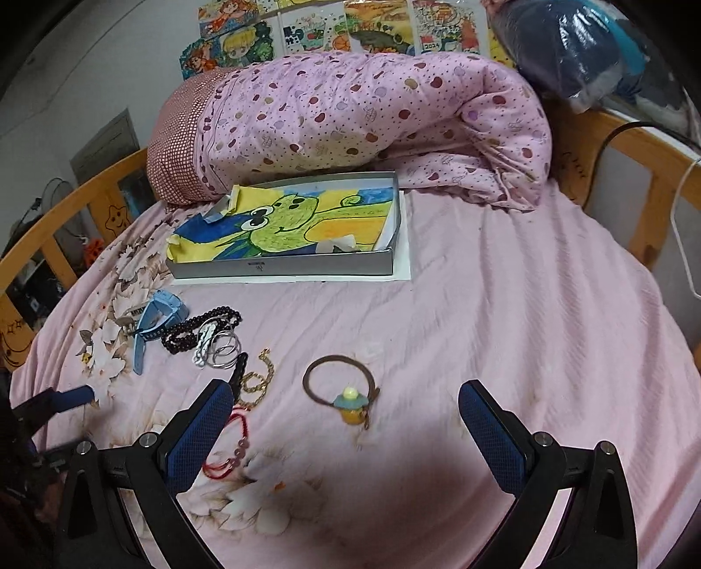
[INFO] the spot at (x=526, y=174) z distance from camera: 30.5 cm.
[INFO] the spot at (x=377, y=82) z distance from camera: 30.8 cm.
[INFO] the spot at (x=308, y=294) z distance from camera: 29.8 cm.
